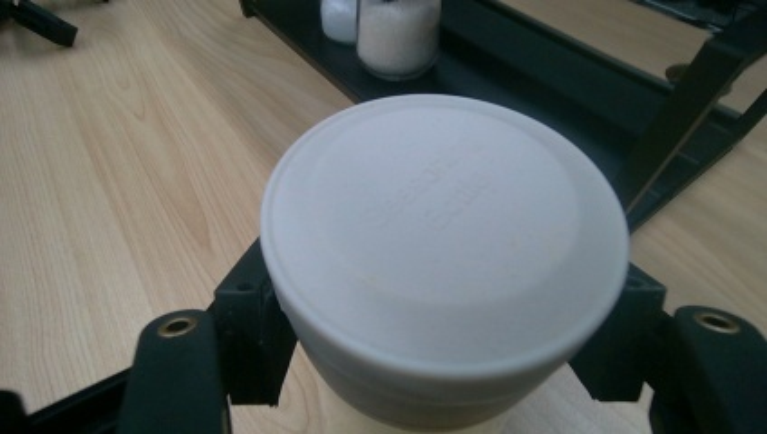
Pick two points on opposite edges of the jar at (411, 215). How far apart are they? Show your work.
Real span: about 6.3 cm
Opposite edges: (328, 118), (548, 375)
Apparent span = sqrt((548 - 328)^2 + (375 - 118)^2) = 338 px
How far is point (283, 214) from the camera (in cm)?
7.0
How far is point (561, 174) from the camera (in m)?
0.076
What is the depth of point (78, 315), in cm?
20.0
